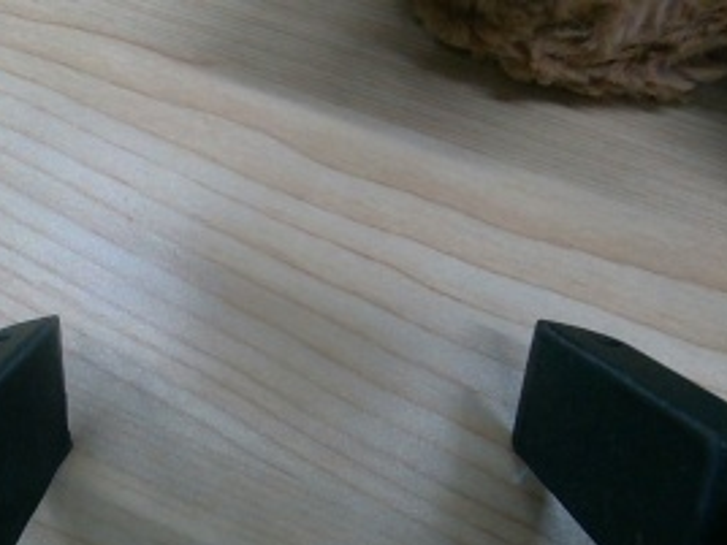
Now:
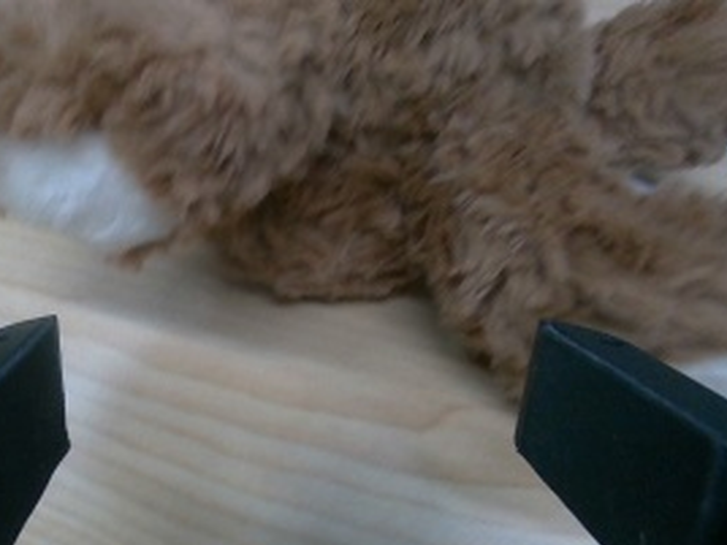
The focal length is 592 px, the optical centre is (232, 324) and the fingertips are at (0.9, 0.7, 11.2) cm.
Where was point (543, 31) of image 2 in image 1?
out of view
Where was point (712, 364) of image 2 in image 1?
out of view
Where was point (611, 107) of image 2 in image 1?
out of view
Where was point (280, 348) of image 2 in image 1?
[507, 157]
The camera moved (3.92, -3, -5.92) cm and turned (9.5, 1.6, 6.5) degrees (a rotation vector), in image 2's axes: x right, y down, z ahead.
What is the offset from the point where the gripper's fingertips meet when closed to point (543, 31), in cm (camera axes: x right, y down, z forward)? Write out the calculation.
Match in image 1: out of view, so can't triangulate
Depth ≈ 16.7 cm
Right of the camera ≈ 8.9 cm
Down from the camera ≈ -8.4 cm
From the fingertips = (right, down, depth) − fingertips = (8.9, -8.4, 16.7) − (0.9, 0.7, 11.2) = (8.0, -9.1, 5.5) cm
If I closed now, would that point be between the fingertips? no
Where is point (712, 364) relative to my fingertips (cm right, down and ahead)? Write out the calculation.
Match in image 1: out of view, so can't triangulate
Depth ≈ 14.3 cm
Right of the camera = (x − centre x) × depth ÷ focal length = (712 − 232) × 14.3 ÷ 592 = 11.6 cm
Down from the camera = (y − centre y) × depth ÷ focal length = (364 − 324) × 14.3 ÷ 592 = 1.0 cm
From the fingertips = (right, down, depth) − fingertips = (11.6, 1.0, 14.3) − (0.9, 0.7, 11.2) = (10.7, 0.3, 3.1) cm
If I closed now, would that point be between the fingertips? no
